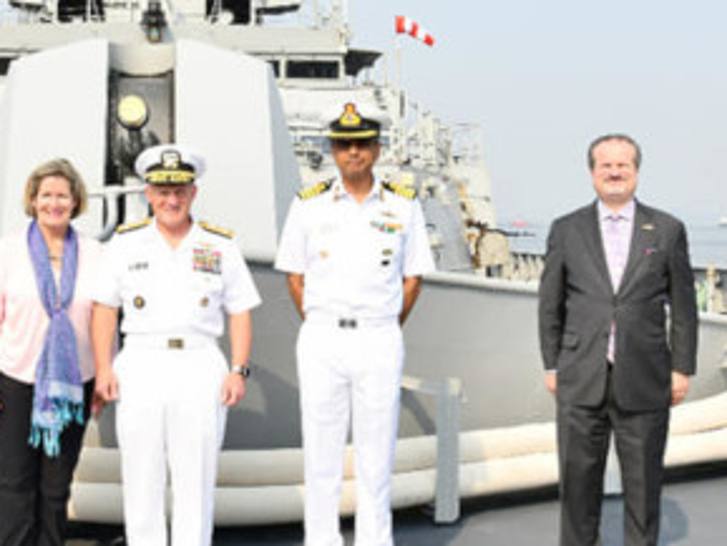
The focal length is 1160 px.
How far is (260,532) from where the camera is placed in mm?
4816

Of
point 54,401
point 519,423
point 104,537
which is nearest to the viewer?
point 54,401

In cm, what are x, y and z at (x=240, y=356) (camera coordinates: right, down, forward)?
(-40, 26, 372)

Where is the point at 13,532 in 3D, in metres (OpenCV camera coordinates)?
(-1.17, 0.87, 3.85)

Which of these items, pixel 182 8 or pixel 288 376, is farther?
pixel 182 8

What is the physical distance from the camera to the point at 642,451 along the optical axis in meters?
3.89

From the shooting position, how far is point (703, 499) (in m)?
5.65

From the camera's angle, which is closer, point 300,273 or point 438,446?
point 300,273

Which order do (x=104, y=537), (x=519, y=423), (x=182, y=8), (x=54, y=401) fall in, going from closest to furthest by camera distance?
1. (x=54, y=401)
2. (x=104, y=537)
3. (x=519, y=423)
4. (x=182, y=8)

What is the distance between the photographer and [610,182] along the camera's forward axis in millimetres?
3847

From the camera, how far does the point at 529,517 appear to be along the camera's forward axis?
17.1 ft

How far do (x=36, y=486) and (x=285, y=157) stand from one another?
2094 mm

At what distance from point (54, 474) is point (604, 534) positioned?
2.30 m

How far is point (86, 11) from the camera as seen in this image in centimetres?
1653

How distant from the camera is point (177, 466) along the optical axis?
12.2 ft

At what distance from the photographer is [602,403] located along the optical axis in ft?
12.8

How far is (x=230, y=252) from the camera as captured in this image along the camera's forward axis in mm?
3738

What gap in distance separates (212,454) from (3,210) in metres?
1.67

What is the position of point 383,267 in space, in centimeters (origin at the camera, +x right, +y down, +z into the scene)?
(6, -2, 375)

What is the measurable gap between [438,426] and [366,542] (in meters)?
1.11

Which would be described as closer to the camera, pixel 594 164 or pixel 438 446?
pixel 594 164

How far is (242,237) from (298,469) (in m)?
0.98

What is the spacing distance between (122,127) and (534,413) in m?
2.44
